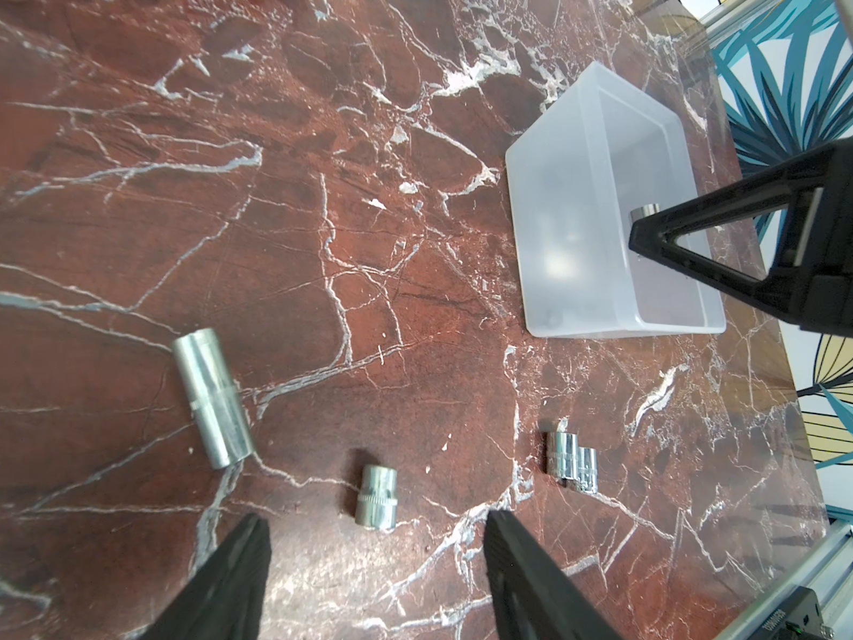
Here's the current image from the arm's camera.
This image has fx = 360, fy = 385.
Which of the long socket @ (x=215, y=398) or the short socket @ (x=378, y=497) sits with a smaller gap to the image's upper border? Answer: The long socket
If the image is rotated 180 degrees, which side of the long socket @ (x=215, y=398) does the short socket @ (x=378, y=497) end up on: left or right? Answer: Left
If you tore the picture into two strips with a vertical tear separating the long socket @ (x=215, y=398) from the short socket @ (x=378, y=497), which strip would the short socket @ (x=378, y=497) be on, the right or left strip? Answer: Right
